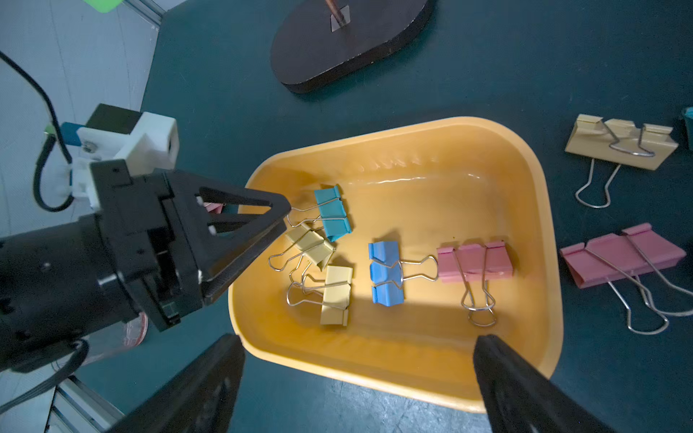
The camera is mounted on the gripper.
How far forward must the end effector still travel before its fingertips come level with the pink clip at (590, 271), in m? It's 0.069 m.
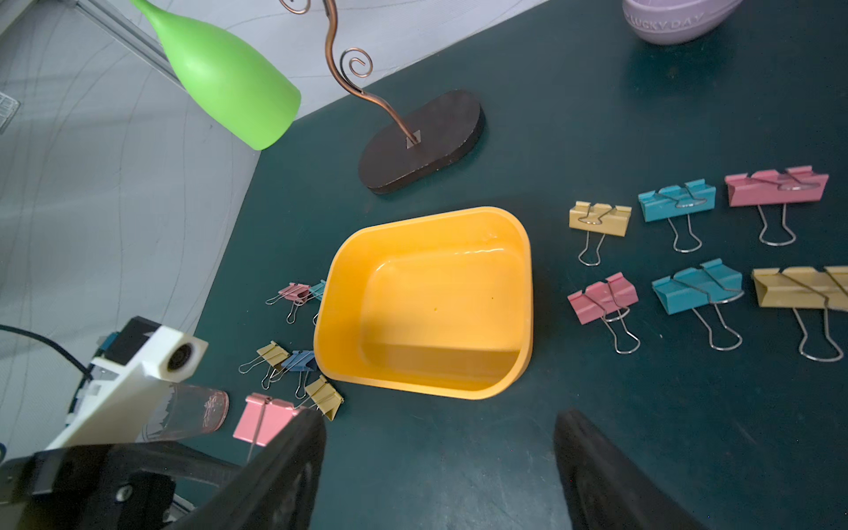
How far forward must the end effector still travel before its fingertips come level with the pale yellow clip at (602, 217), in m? It's 0.219 m.
